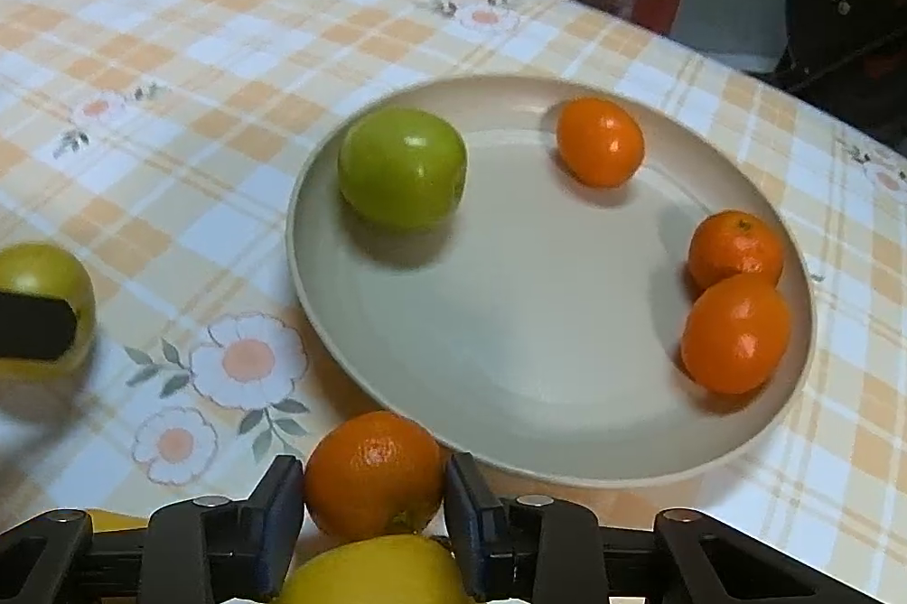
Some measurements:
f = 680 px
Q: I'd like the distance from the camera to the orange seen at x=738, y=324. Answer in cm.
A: 19.6 cm.
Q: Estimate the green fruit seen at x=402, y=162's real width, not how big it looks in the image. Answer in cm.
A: 4.5 cm.
